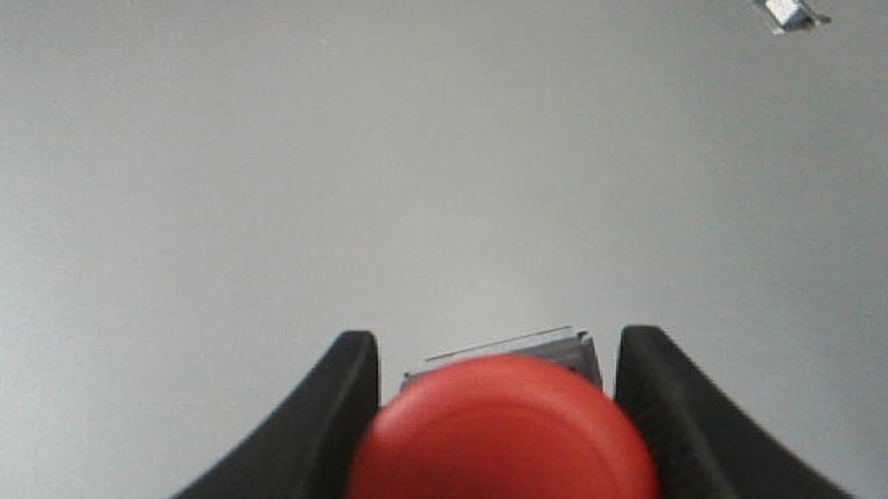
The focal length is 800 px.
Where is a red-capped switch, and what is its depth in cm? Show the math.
Pixel: (505, 488)
Edge pixels: (349, 481), (657, 481)
Apparent size = 657 - 349 = 308 px
Physical size ≈ 3.6 cm
Distance from the camera = focal length × physical size / apparent size = 800 × 3.6 / 308 = 9.4 cm
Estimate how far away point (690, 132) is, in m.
1.509
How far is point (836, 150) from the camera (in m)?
1.476
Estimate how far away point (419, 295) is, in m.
1.283
